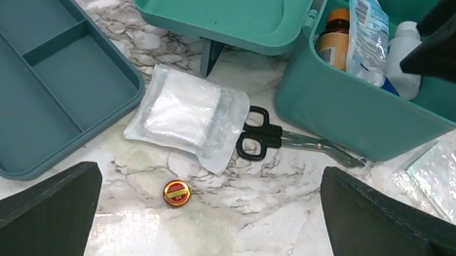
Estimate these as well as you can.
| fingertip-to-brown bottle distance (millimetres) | 300 |
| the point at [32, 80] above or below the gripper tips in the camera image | above |
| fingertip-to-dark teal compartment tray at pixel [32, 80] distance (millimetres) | 310 |
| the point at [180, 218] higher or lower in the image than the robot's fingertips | lower |
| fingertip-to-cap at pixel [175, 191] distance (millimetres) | 223 |
